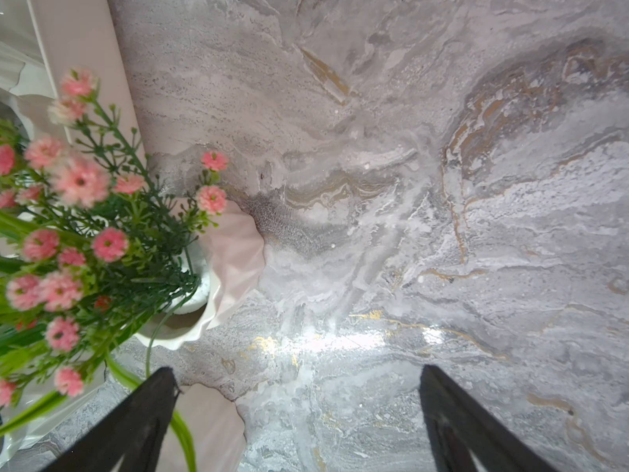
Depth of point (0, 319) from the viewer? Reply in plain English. The depth is 83 mm.
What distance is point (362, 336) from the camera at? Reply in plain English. Point (362, 336) sits about 225 mm away.
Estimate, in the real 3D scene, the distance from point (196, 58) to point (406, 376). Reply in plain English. Somewhere around 299 mm.
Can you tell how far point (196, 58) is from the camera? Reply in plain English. It's 210 mm away.
